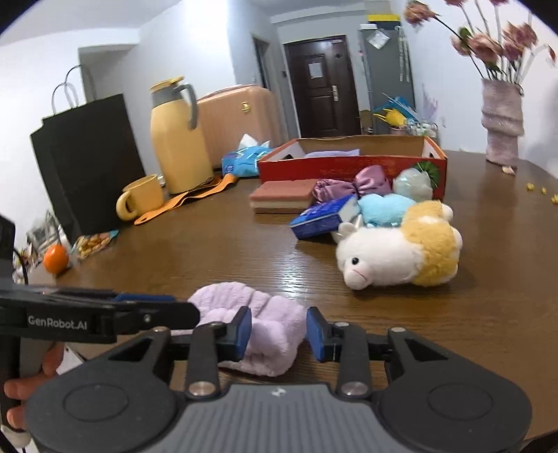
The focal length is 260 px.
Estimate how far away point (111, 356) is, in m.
0.06
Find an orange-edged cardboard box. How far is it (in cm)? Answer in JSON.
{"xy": [332, 167], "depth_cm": 39.9}
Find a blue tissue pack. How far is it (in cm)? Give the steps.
Position in the image: (324, 217)
Endpoints: (291, 228), (359, 207)
Size in the image = √((359 - 291)² + (228 - 207)²) = 71 px
Real size ≈ 8.6 cm
Depth = focal length · real size / size in the image = 260 · 8.6 / 71 = 31.5 cm
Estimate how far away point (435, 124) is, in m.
1.64
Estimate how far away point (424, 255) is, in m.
0.19
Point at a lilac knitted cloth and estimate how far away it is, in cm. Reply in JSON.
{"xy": [278, 318], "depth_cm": 15.9}
